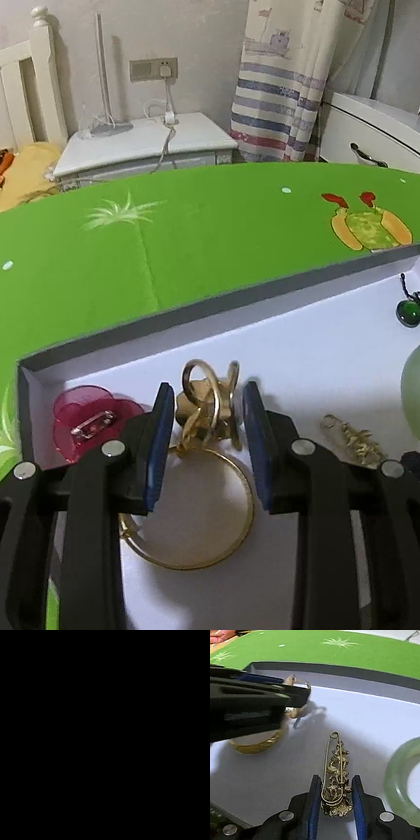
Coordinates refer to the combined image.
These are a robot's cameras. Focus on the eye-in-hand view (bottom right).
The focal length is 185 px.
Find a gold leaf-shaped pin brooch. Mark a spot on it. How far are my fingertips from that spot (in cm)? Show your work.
Where the fingertips would meet: at (336, 787), depth ≈ 12.9 cm
Gold leaf-shaped pin brooch: at (335, 772), depth ≈ 13.4 cm
Forward = object depth - fingertip depth = 13.4 - 12.9 = 0.5 cm
Right of the fingertips ≈ -0.1 cm
Down from the fingertips ≈ -1.0 cm
Distance = √(forward² + right² + down²) = √(0.5² + (-0.1)² + (-1.0)²) = 1.1 cm
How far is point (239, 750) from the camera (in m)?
0.154
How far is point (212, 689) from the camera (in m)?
0.064
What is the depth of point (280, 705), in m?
0.089
